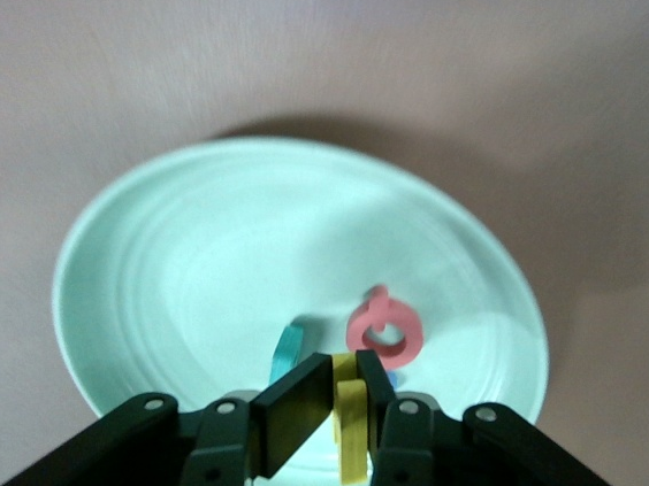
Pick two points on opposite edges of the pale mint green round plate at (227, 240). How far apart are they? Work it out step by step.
Real span ≈ 17.2 cm
Edge pixels: (57, 274), (526, 281)
Span in pixels = √((526 − 57)² + (281 − 274)²) = 469 px
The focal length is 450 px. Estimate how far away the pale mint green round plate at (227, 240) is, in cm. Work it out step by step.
Depth = focal length × real span ÷ span in pixels = 450 × 17.2 ÷ 469 = 16.5 cm
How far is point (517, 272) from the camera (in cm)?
14.6
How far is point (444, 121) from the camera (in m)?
0.156
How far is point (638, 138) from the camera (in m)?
0.152
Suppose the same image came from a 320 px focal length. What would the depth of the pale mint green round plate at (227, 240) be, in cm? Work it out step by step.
Depth = focal length × real span ÷ span in pixels = 320 × 17.2 ÷ 469 = 11.7 cm
